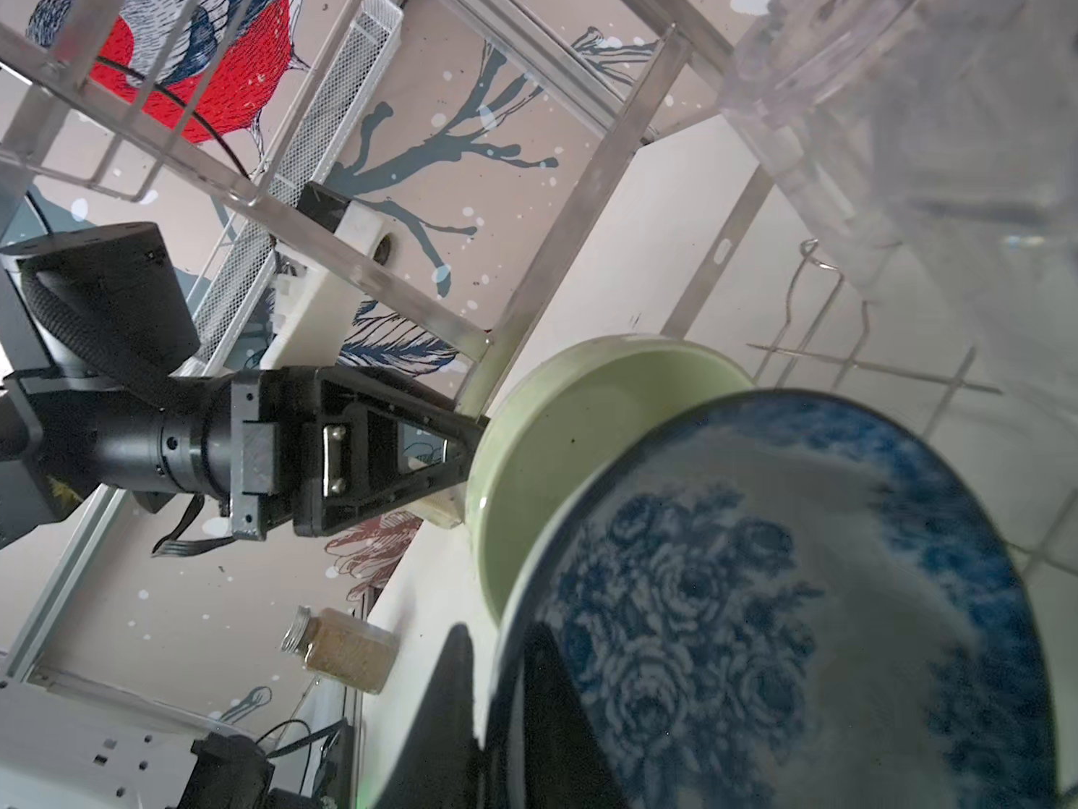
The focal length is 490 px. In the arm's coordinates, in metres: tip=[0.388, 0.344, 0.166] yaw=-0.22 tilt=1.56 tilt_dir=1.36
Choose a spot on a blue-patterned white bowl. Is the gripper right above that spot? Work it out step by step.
Blue-patterned white bowl: at (758, 666)
Where the gripper would land: (754, 783)
Gap right in the image ≈ 0.015 m
Gap up in the image ≈ 0.019 m
Image right, in the arm's axes = (cos(yaw), sin(yaw)) = (cos(-0.22), sin(-0.22)) = (0.976, -0.218)
Image up, in the arm's axes = (-sin(yaw), cos(yaw)) = (0.218, 0.976)
Move = gap right × image right + gap up × image up = 0.015 × (0.976, -0.218) + 0.019 × (0.218, 0.976) = (0.019, 0.015) m
New position = tip + move = (0.388, 0.344) + (0.019, 0.015) = (0.407, 0.359) m
Length of the move = √(0.019² + 0.015²) = 0.024 m
Lined up (within 0.02 m)? 0.024 ≥ 0.02, so no
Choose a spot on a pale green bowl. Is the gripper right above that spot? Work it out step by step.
Pale green bowl: at (642, 364)
Where the gripper would land: (754, 783)
Gap right in the image ≈ 0.043 m (measured in the arm's xy plane; from this camera angle, the point appears left of the landing spot)
Gap up in the image ≈ 0.079 m
Image right, in the arm's axes = (cos(yaw), sin(yaw)) = (cos(-0.22), sin(-0.22)) = (0.976, -0.218)
Image up, in the arm's axes = (-sin(yaw), cos(yaw)) = (0.218, 0.976)
Move = gap right × image right + gap up × image up = 0.043 × (0.976, -0.218) + 0.079 × (0.218, 0.976) = (0.059, 0.068) m
New position = tip + move = (0.388, 0.344) + (0.059, 0.068) = (0.447, 0.412) m
Length of the move = √(0.059² + 0.068²) = 0.090 m
Lined up (within 0.02 m)? 0.090 ≥ 0.02, so no
